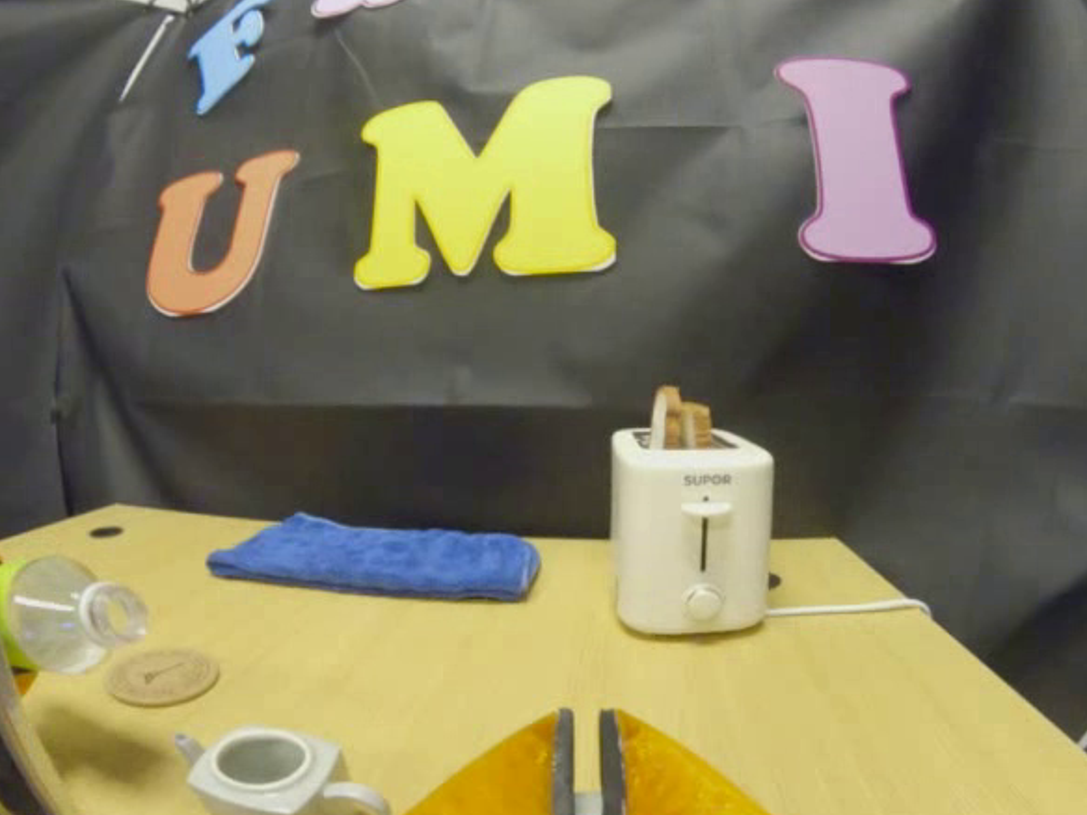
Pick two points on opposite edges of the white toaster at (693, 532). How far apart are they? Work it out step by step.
Physical size ≈ 12.7 cm
Opposite edges: (610, 530), (769, 534)
Size in the image = √((769 - 610)² + (534 - 530)²) = 159 px
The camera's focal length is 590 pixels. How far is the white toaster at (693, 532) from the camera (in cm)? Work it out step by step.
Depth = focal length × physical size / size in the image = 590 × 12.7 / 159 = 47.1 cm
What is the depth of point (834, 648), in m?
0.422
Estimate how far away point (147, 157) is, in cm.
76.2
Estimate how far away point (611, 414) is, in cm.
68.3
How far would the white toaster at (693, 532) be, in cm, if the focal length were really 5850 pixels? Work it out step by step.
Depth = focal length × physical size / size in the image = 5850 × 12.7 / 159 = 467.3 cm
